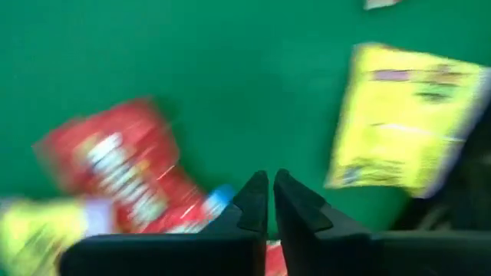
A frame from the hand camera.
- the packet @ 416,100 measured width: 7.8 cm
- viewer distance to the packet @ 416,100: 13.9 cm
